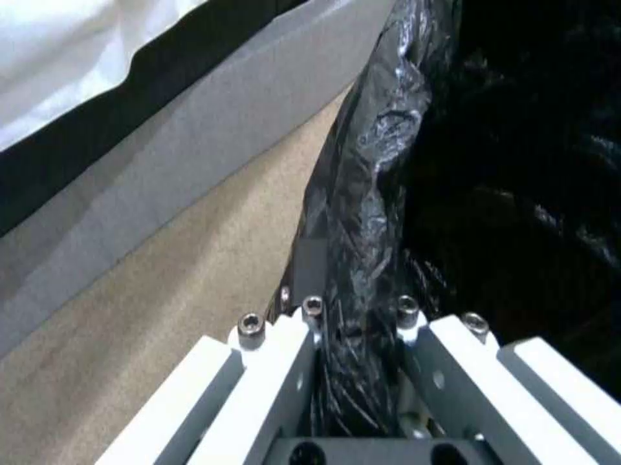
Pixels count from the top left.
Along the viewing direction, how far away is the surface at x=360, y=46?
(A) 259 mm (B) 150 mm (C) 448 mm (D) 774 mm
D

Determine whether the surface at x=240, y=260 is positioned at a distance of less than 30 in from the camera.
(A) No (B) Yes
B

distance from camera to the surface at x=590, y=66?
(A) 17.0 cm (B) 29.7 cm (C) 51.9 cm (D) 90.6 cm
A

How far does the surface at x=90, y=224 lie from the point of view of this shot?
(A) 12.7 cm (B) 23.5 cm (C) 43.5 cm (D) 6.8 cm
C

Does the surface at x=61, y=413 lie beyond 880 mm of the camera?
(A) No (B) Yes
A

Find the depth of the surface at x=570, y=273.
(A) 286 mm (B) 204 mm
B

